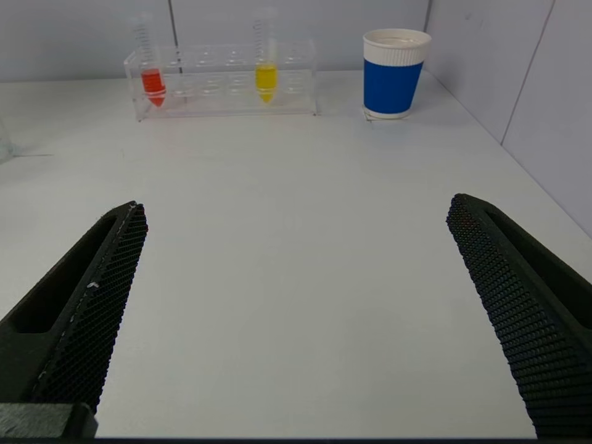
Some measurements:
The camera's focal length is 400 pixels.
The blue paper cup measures 2.5 inches across.
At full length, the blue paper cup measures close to 4.2 inches.
